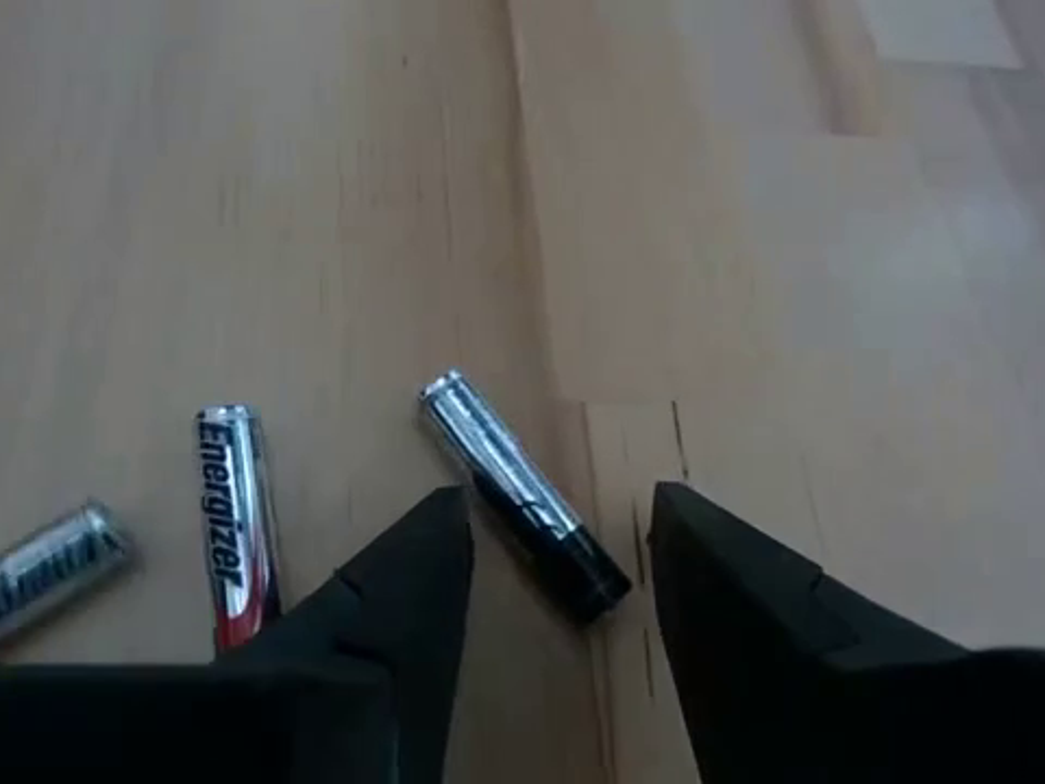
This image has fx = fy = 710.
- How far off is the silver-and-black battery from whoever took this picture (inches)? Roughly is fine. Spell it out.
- Four inches
